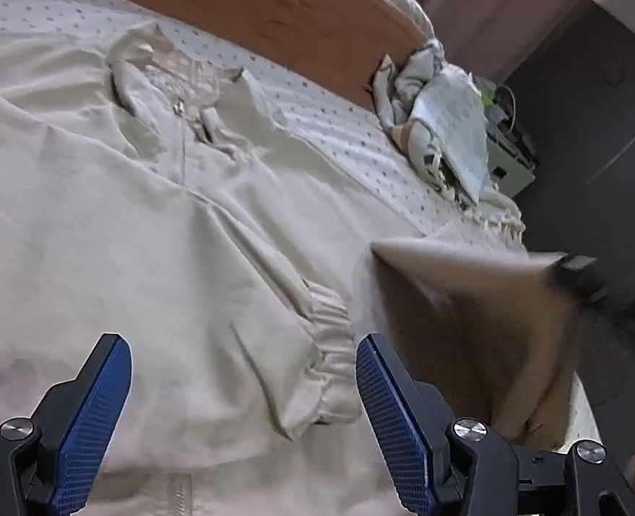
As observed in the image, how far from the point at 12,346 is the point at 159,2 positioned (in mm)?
469

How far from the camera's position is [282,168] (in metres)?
0.417

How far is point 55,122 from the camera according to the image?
0.266 metres

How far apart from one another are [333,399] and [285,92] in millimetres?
378

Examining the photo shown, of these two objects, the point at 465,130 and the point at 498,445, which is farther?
the point at 465,130

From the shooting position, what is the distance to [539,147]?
1.527 meters

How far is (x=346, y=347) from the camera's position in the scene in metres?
0.317

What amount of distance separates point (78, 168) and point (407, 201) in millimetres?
399

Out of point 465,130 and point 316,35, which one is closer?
point 316,35

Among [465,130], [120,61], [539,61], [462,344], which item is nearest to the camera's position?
[120,61]

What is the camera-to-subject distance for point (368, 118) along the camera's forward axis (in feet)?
2.057

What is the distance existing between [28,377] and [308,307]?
195 mm

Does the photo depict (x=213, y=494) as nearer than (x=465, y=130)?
Yes

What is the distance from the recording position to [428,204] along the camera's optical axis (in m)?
0.576

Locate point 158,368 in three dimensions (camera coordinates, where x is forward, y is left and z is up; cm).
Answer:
(22.3, 8.4, -6.1)

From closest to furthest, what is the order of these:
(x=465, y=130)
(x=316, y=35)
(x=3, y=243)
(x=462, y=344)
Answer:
(x=3, y=243), (x=462, y=344), (x=316, y=35), (x=465, y=130)

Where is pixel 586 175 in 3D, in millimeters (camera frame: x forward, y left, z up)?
(1363, -982, 264)

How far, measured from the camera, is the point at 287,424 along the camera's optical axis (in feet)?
0.779

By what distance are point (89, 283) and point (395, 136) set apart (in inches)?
20.02

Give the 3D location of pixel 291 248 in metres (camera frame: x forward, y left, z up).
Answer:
(0.355, 0.021, 0.007)

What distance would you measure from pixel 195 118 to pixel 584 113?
156.7cm

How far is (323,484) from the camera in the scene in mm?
242

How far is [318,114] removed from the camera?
21.04 inches
